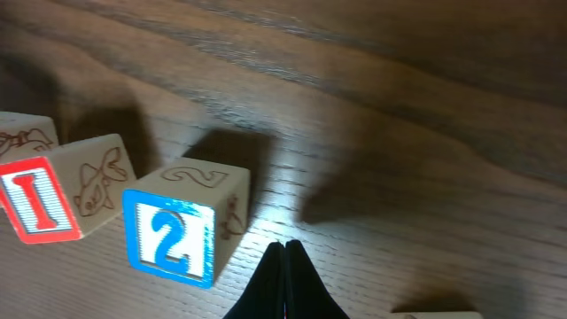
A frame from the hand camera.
nearer item, the cube seen at (28, 136) vs the block seen at (186, 203) = The block
the block seen at (186, 203) width estimate = 1.6 inches
